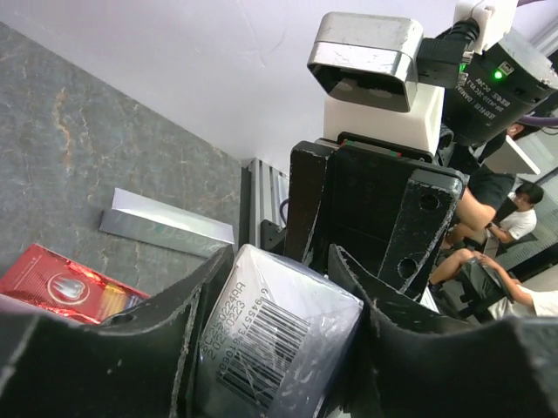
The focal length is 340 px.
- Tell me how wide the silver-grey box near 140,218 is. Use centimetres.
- about 5.5 centimetres
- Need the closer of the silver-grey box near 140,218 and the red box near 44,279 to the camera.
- the red box
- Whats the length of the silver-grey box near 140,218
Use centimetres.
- about 16.8 centimetres
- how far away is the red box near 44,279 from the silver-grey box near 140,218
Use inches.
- about 5.2 inches
